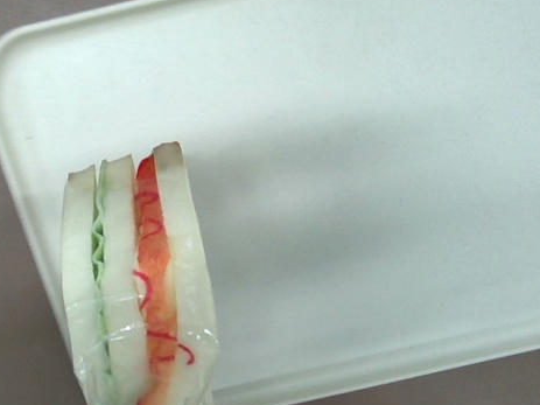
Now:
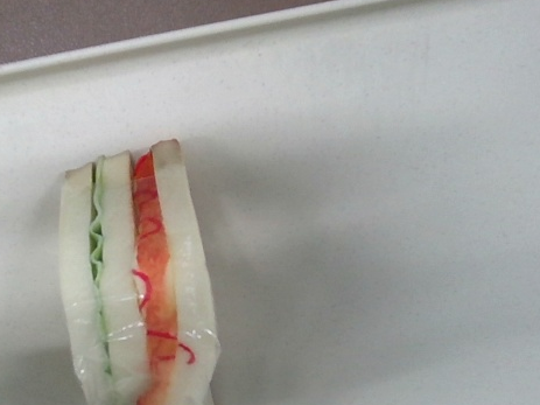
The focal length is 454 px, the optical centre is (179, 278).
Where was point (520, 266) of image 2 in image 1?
[480, 159]
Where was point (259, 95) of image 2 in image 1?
[278, 27]
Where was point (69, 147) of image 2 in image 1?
[139, 71]
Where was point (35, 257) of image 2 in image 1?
[113, 158]
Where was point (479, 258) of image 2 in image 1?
[448, 153]
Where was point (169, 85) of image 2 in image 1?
[212, 22]
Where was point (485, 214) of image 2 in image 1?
[451, 117]
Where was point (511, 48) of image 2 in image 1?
out of view
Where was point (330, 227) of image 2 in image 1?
[332, 130]
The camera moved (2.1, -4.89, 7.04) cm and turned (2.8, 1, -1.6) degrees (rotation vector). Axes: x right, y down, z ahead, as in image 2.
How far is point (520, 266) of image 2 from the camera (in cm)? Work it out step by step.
In image 1: (480, 159)
Lens distortion: small
With the camera's turn undone = (480, 159) rotated by (-2.8, -1, 1.6) degrees = (468, 192)
Parallax in y = 192 - 266 = -74 px
Pixels from centre = 192 - 278 = -86 px
Depth = (focal length · move down - pixels from centre · move ahead) / parallax = (454 · (-4.89) - (-86) · 7.04) / (-74) = (-2220.06 - (-605.44)) / (-74) = -1614.62 / (-74) = 21.8 cm
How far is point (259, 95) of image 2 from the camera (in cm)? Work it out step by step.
In image 1: (278, 27)
Lens distortion: small
With the camera's turn undone = (278, 27) rotated by (-2.8, -1, 1.6) degrees = (274, 59)
Parallax in y = 59 - 95 = -36 px
Pixels from centre = 59 - 278 = -219 px
Depth = (focal length · move down - pixels from centre · move ahead) / parallax = (454 · (-4.89) - (-219) · 7.04) / (-36) = (-2220.06 - (-1541.76)) / (-36) = -678.3 / (-36) = 18.8 cm
